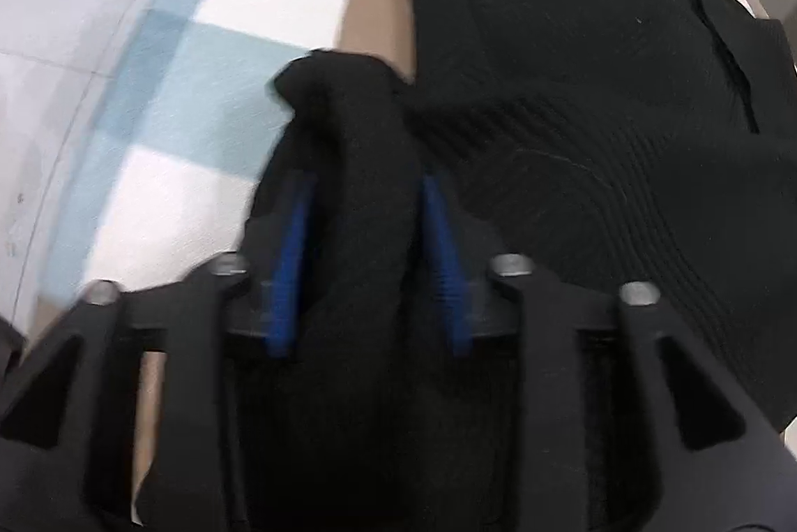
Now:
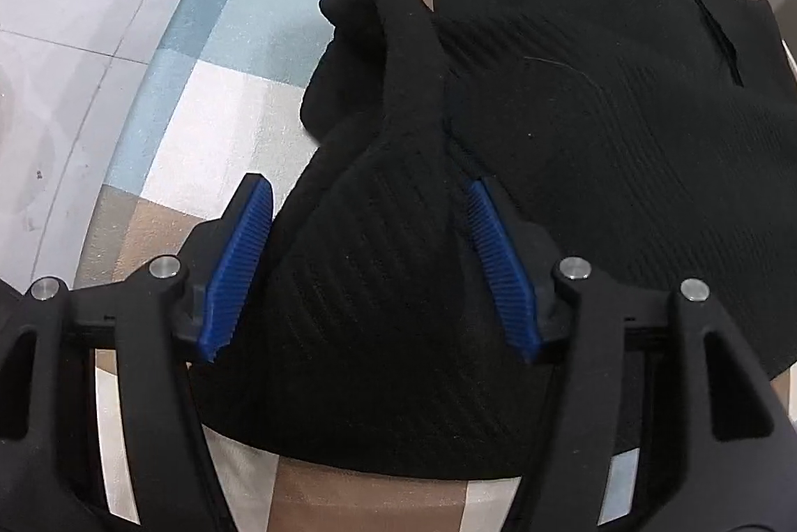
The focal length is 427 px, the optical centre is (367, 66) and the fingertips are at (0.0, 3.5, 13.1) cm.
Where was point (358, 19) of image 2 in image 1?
[312, 110]
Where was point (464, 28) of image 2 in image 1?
[445, 116]
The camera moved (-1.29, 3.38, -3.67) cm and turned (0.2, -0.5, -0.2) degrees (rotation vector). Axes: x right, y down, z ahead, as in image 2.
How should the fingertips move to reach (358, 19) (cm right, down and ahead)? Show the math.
Match in image 1: (312, 110)
Lens distortion: small
With the camera's turn undone = (312, 110) rotated by (-0.2, 0.5, 0.2) degrees = (316, 111)
Shift in y = 111 - 19 = 92 px
Pixels from centre = 111 - 66 = 45 px
Depth = (focal length * move down - pixels from centre * move ahead) / shift = (427 * 3.38 - 45 * (-3.67)) / 92 = (1443.26 - (-165.15)) / 92 = 1608.41 / 92 = 17.5 cm
Right of the camera = (x - centre x) * depth / focal length = (358 - 367) * 17.5 / 427 = -0.4 cm
Down from the camera = (y - centre y) * depth / focal length = (19 - 66) * 17.5 / 427 = -1.9 cm
From the fingertips = (right, down, depth) - fingertips = (-0.4, -1.9, 17.5) - (0.0, 3.5, 13.1) = (-0.4, -5.4, 4.4) cm
If I closed now, would that point be between the fingertips? no
